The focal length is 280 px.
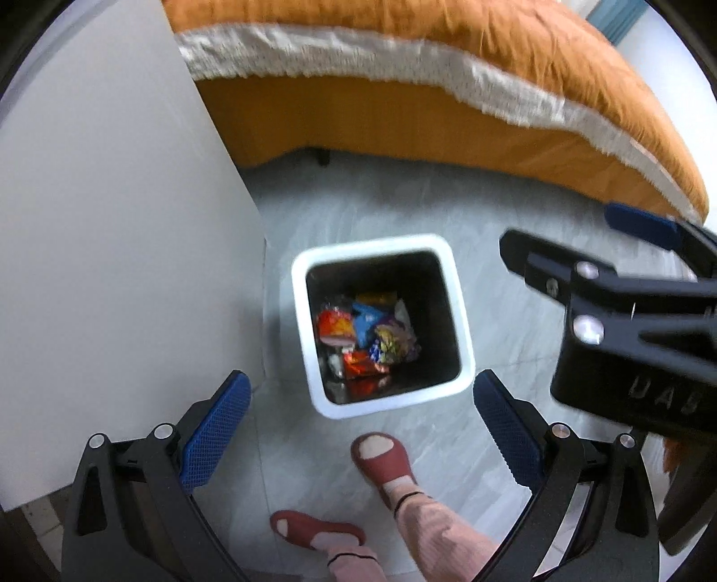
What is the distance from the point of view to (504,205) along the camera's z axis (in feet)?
2.311

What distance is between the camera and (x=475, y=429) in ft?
1.954

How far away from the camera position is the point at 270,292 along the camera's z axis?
61.5cm

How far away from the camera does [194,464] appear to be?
2.41 inches

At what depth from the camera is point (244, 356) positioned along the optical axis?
0.406 m

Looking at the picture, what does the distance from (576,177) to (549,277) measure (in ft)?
2.589

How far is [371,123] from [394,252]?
29.3cm

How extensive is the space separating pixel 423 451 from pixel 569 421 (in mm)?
513

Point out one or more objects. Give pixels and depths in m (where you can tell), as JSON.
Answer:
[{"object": "bin", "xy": [456, 308], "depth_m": 0.338}, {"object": "trash", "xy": [363, 335], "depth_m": 0.545}, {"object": "grey floor", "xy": [380, 211], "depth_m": 0.668}, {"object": "orange bed", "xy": [493, 58]}]

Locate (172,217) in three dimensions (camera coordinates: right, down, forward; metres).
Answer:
(-0.163, -0.072, 0.195)

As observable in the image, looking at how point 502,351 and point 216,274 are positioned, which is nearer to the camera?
point 216,274

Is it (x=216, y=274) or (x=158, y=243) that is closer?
(x=158, y=243)

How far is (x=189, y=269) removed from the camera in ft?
0.775

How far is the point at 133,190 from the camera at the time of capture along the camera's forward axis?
0.439ft

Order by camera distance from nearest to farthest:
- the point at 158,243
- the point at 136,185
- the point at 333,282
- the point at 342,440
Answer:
the point at 136,185
the point at 158,243
the point at 333,282
the point at 342,440

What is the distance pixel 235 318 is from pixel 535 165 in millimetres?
743

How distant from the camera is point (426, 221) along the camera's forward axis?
26.49 inches

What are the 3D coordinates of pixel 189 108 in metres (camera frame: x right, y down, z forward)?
(-0.164, -0.188, 0.183)
